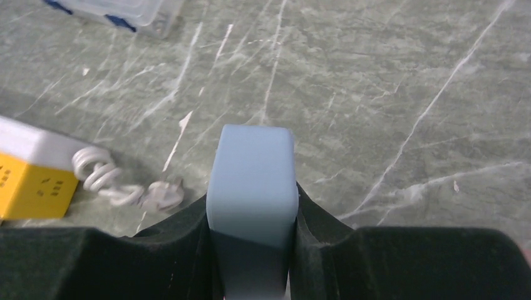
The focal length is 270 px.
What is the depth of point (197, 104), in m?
0.297
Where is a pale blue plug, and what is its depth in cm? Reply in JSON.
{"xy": [252, 169], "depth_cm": 9.7}
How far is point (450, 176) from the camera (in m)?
0.218
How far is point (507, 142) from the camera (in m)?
0.212
